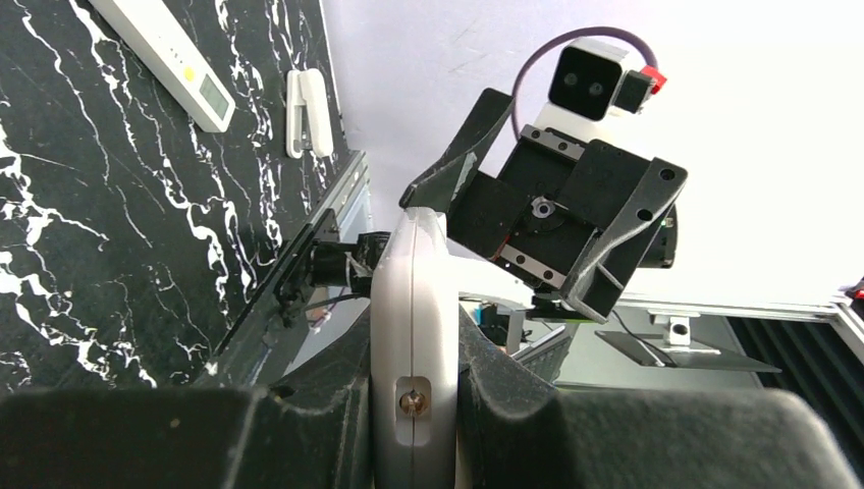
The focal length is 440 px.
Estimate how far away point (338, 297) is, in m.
0.676
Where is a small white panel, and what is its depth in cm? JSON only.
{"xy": [306, 112], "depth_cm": 54.4}
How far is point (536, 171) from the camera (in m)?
0.300
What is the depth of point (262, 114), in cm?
48.1
